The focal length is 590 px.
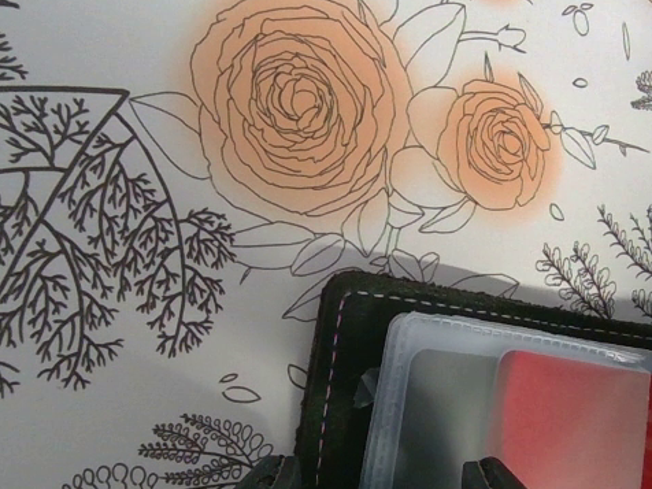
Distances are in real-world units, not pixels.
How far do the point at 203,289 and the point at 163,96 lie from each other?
0.100ft

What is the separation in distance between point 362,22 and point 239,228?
0.04 m

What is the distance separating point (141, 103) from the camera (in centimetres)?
9.3

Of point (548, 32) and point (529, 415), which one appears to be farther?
point (548, 32)

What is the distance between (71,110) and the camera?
0.293ft

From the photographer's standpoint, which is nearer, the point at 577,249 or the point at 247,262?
the point at 247,262

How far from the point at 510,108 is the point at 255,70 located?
2.10 inches

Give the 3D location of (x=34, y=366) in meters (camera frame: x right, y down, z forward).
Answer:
(-0.041, 0.017, 0.085)

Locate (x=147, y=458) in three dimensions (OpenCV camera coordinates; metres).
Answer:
(-0.027, 0.032, 0.090)

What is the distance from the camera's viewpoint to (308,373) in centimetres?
10.0

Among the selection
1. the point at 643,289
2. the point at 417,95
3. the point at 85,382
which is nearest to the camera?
the point at 85,382

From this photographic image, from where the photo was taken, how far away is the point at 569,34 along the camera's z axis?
0.13 meters

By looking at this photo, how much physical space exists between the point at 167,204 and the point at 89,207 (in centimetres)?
1.1

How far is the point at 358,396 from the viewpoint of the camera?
3.90 inches

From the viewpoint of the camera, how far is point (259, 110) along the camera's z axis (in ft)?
0.33

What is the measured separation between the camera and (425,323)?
0.10 meters

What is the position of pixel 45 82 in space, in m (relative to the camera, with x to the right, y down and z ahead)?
(-0.040, -0.023, 0.088)

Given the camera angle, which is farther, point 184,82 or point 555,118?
point 555,118

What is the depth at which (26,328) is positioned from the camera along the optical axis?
0.09 metres

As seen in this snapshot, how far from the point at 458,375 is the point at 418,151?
0.04 metres

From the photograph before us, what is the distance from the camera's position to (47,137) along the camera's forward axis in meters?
0.09

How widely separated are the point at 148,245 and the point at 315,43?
0.04m

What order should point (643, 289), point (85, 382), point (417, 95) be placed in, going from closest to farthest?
1. point (85, 382)
2. point (417, 95)
3. point (643, 289)
